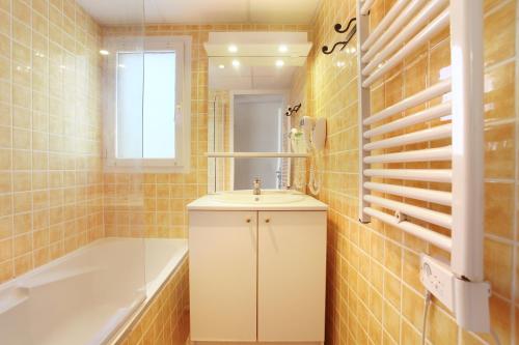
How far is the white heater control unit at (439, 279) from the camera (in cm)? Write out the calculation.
Edges: (422, 254), (453, 312)
Actual size ≈ 13.3 cm
Size in pixels = √((453 - 422)² + (312 - 254)²) = 66 px
Focal length ≈ 240 px
Distance from the camera = focal length × actual size / size in pixels = 240 × 13.3 / 66 = 48.4 cm
